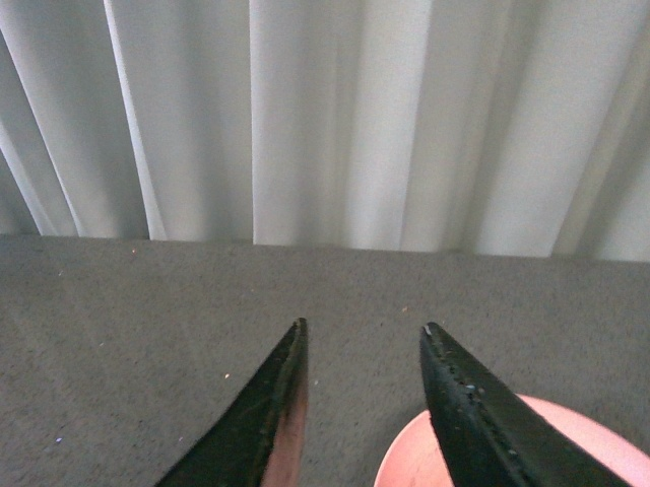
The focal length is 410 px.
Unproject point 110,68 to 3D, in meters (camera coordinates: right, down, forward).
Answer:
(-0.259, -0.218, 0.485)

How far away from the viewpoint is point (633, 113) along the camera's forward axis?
46.4cm

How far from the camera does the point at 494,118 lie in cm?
48.3

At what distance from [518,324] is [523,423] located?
1.434 feet

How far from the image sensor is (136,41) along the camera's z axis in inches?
16.79

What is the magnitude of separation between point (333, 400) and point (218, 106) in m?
0.366

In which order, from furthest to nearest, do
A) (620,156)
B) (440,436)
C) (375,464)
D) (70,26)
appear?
(620,156) > (70,26) > (375,464) > (440,436)

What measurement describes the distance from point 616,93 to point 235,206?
1.590 feet

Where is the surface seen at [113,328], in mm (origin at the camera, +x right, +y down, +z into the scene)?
(-235, 88, 449)

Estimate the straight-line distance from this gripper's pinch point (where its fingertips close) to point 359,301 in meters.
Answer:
0.392

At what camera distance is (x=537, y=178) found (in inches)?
19.74

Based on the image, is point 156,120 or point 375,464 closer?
point 375,464

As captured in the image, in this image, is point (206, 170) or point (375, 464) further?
point (206, 170)

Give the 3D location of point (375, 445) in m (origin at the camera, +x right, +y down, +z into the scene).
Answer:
(0.042, 0.161, 0.330)

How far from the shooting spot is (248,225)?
596 mm

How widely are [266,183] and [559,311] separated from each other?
0.389 metres

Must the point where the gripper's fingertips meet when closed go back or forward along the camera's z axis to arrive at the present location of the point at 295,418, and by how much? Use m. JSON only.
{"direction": "back", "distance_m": 0.020}

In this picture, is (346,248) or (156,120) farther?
(346,248)

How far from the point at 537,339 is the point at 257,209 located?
373 mm

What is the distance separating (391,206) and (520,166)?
166mm

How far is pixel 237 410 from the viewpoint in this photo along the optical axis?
0.227 feet

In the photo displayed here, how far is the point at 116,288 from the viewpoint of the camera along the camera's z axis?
51.1 centimetres

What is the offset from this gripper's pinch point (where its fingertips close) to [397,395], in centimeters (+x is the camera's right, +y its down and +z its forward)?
(5.8, 11.3, 27.0)

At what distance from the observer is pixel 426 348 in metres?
0.094

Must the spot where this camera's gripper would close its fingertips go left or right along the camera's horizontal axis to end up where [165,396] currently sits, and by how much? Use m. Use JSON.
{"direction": "left", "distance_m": 0.155}

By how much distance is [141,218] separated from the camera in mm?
608

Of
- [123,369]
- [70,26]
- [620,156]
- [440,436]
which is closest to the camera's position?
[440,436]
